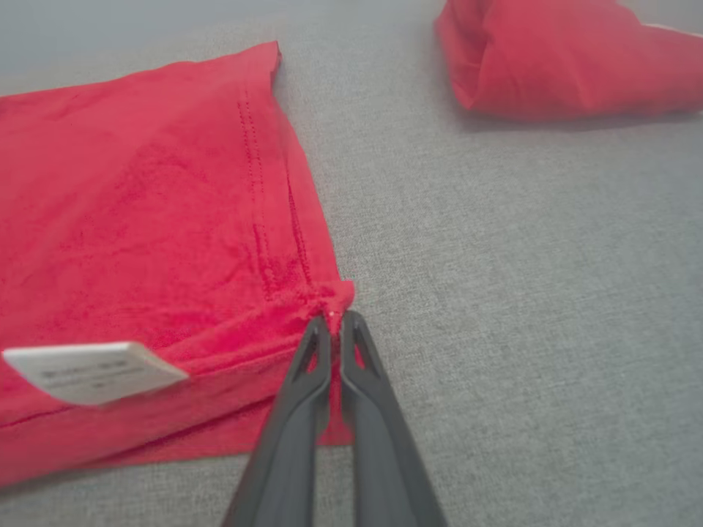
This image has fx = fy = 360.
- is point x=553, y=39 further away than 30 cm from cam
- no
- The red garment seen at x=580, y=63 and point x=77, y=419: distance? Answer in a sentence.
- The vector from the red garment seen at x=580, y=63 to point x=77, y=419 has a length of 26.1 cm.
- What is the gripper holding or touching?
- The corner of a red cloth
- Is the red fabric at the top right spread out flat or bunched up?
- It is bunched up.
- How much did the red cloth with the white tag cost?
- Can't tell from the photo
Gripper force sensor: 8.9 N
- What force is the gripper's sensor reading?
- The gripper's force sensor reads 8.9 N.
